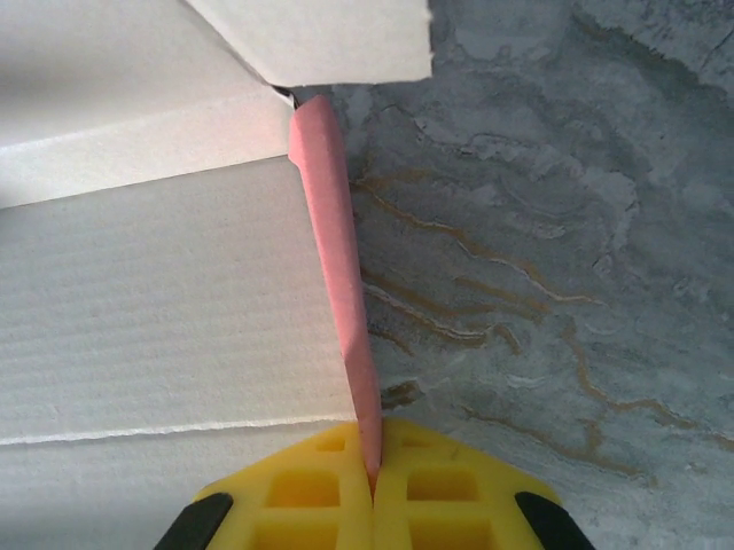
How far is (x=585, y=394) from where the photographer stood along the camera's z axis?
0.105m

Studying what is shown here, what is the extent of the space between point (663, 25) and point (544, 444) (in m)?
0.098

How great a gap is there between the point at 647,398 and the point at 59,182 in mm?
152

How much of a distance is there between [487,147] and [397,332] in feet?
0.158

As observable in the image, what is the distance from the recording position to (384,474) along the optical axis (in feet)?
0.227

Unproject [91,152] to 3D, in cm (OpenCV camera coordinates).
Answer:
(-6.6, -2.9, 10.6)

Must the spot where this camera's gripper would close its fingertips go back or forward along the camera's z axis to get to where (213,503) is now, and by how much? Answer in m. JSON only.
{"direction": "back", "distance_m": 0.031}

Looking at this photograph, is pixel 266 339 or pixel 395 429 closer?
pixel 395 429

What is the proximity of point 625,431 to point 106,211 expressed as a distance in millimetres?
137

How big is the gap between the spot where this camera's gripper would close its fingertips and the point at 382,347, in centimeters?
2.4

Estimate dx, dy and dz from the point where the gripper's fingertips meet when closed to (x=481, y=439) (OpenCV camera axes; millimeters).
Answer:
(26, 5, 15)

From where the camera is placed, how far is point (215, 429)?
11.1 cm

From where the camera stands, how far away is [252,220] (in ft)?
0.345

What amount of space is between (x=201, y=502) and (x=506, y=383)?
7.2 centimetres

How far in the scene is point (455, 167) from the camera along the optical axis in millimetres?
104

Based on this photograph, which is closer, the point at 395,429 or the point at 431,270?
the point at 395,429

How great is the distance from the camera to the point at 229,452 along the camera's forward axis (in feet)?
0.367

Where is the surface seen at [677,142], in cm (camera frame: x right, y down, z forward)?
(6.8, -2.9, 9.8)

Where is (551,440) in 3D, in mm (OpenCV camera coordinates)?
(44, 40, 107)

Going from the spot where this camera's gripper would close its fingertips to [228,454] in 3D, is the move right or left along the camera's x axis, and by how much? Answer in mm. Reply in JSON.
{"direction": "left", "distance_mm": 36}

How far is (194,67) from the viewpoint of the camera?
0.098 metres

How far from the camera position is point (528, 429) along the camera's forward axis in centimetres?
10.7

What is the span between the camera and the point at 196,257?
0.355ft

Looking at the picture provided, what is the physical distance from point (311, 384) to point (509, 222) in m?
0.060

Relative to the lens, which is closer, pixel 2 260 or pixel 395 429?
pixel 395 429
